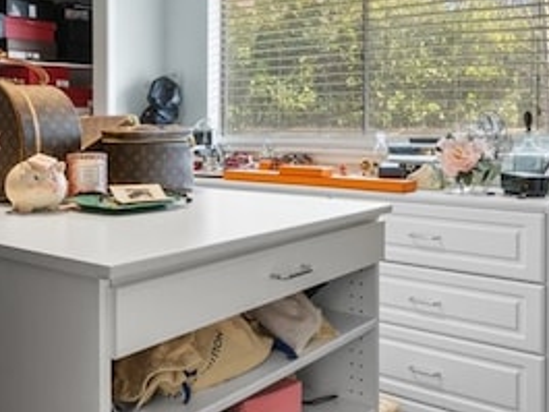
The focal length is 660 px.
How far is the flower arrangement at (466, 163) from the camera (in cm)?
236.7
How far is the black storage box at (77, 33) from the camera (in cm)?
354.7
